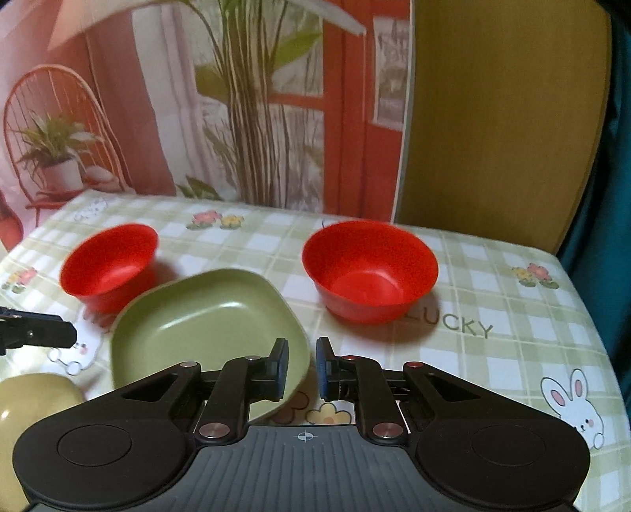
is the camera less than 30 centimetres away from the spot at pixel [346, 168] No
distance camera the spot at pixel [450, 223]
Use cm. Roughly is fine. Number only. 41
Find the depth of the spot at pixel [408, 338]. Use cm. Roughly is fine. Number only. 24
